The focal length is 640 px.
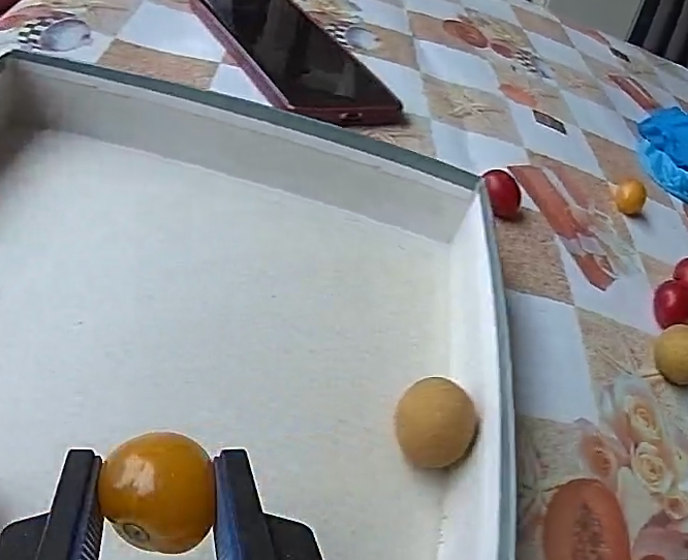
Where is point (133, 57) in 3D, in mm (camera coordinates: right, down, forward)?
(-112, -127, 329)

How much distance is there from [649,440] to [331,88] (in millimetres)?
239

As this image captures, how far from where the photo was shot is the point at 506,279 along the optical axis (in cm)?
28.3

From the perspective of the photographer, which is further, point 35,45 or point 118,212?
point 35,45

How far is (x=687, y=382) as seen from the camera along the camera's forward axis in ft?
0.87

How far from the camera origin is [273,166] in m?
0.27

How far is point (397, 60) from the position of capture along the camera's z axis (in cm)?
42.2

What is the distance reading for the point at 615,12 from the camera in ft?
4.93

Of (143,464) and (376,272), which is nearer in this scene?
(143,464)

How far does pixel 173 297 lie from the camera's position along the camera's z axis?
209mm

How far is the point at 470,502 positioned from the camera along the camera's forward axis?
17.3cm

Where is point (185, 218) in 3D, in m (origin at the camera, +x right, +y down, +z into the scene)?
(-0.060, -0.024, 0.239)

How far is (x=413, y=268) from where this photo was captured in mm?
261

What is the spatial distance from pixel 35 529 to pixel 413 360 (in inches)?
6.22

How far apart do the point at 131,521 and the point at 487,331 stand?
14.0 cm

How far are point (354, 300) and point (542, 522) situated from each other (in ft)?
0.34

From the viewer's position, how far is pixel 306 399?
0.647ft

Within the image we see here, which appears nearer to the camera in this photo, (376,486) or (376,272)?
(376,486)

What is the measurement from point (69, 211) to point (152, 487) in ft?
0.49

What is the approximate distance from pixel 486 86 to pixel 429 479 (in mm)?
323

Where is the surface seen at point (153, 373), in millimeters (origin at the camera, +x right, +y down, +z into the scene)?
(-57, 28, 185)

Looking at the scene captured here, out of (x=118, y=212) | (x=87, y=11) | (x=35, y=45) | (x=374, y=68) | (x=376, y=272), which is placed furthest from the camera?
(x=374, y=68)

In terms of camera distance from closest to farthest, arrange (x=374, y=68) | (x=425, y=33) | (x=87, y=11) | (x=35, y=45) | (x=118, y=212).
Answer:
(x=118, y=212) < (x=35, y=45) < (x=87, y=11) < (x=374, y=68) < (x=425, y=33)
